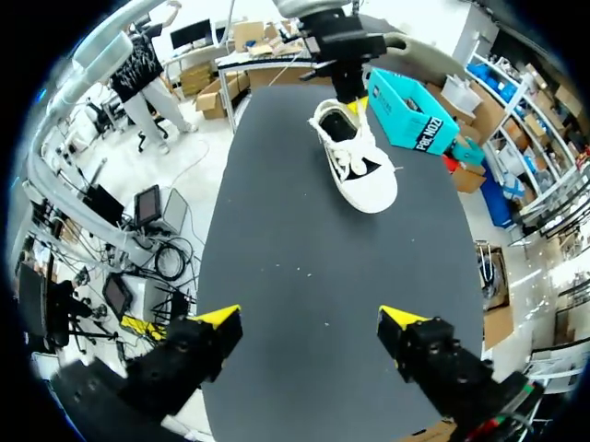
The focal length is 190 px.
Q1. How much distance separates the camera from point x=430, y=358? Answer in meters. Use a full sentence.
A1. Measured from the camera, point x=430, y=358 is 0.052 m away.

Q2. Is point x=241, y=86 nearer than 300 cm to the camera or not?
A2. Yes

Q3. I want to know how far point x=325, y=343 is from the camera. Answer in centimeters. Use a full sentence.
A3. Measured from the camera, point x=325, y=343 is 30.8 cm away.

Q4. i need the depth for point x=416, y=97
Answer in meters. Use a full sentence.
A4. Point x=416, y=97 has a depth from the camera of 0.568 m.

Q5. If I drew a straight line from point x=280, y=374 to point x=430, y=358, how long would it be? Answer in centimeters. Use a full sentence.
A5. From point x=280, y=374 to point x=430, y=358 it is 31.9 cm.

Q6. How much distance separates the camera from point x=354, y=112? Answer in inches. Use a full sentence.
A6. The distance from the camera to point x=354, y=112 is 10.6 in.

